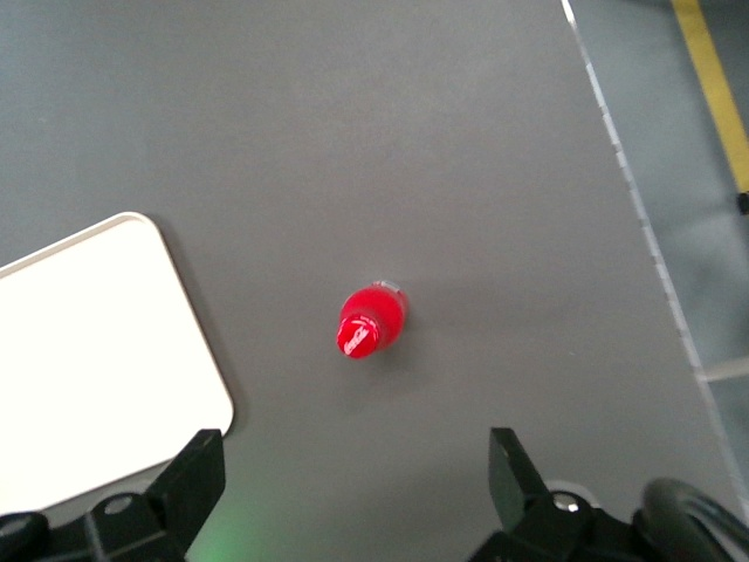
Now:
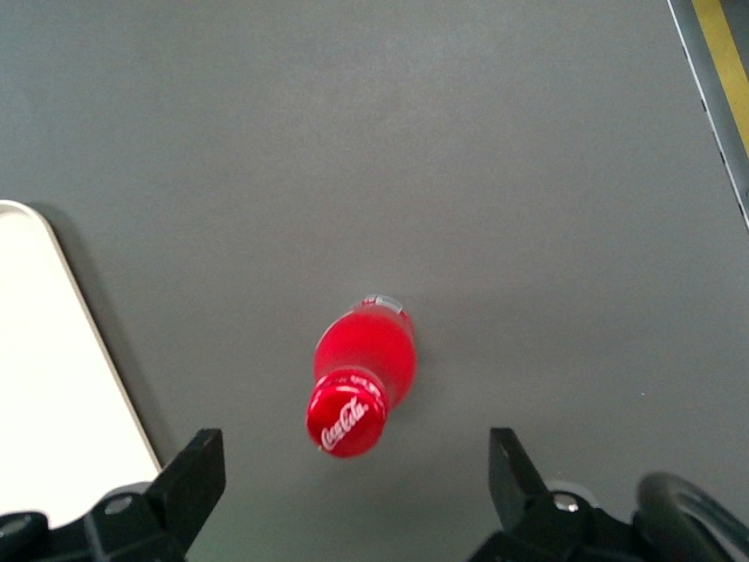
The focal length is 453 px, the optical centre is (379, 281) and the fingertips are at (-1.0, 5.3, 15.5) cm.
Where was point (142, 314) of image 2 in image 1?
[220, 293]
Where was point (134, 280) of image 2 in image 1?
[214, 268]
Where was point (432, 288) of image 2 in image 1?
[423, 276]
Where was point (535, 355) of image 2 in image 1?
[500, 326]
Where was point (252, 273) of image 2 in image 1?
[295, 263]
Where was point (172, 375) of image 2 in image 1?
[240, 336]
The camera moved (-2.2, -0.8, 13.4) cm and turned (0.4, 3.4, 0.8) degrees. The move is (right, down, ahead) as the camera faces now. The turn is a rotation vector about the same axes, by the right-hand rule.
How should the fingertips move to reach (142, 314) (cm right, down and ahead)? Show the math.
Match in image 1: (220, 293)
Lens distortion: small
With the camera's turn undone = (220, 293) rotated by (-0.4, -3.4, -0.8) degrees = (189, 299)
Shift in x = 189 - 142 = 47 px
Pixels from centre = 189 - 379 = -190 px
Depth = (focal length * move right - pixels from centre * move ahead) / shift = (453 * (-2.2) - (-190) * 13.4) / 47 = (-996.6 - (-2546)) / 47 = 1549.4 / 47 = 33.0 cm
Right of the camera: about -17.5 cm
Down from the camera: about 2.4 cm
Offset = (right, down, depth) - fingertips = (-17.5, 2.4, 33.0) - (-1.0, 5.3, 15.5) = (-16.5, -2.9, 17.5) cm
Is that point where the fingertips would close? no
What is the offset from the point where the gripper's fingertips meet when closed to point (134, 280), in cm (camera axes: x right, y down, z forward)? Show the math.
Match in image 1: (214, 268)
Lens distortion: small
With the camera's turn undone = (214, 268) rotated by (-0.4, -3.4, -0.8) degrees = (183, 273)
Shift in x = 183 - 134 = 49 px
Pixels from centre = 183 - 379 = -196 px
Depth = (focal length * move right - pixels from centre * move ahead) / shift = (453 * (-2.2) - (-196) * 13.4) / 49 = (-996.6 - (-2626.4)) / 49 = 1629.8 / 49 = 33.3 cm
Right of the camera: about -18.3 cm
Down from the camera: about -0.1 cm
Offset = (right, down, depth) - fingertips = (-18.3, -0.1, 33.3) - (-1.0, 5.3, 15.5) = (-17.3, -5.4, 17.8) cm
Is that point where the fingertips would close? no
